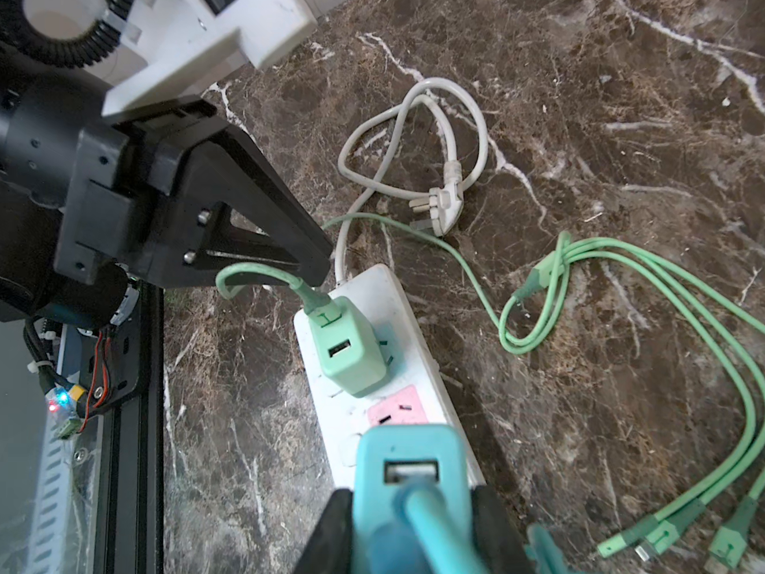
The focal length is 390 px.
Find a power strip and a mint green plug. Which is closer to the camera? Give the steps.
Power strip: at (409, 400), depth: about 22.6 cm
Mint green plug: at (347, 344), depth: about 20.4 cm
Depths: 20.4 < 22.6
Answer: mint green plug
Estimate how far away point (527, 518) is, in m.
0.215
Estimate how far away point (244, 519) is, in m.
0.268
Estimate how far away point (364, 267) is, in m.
0.314
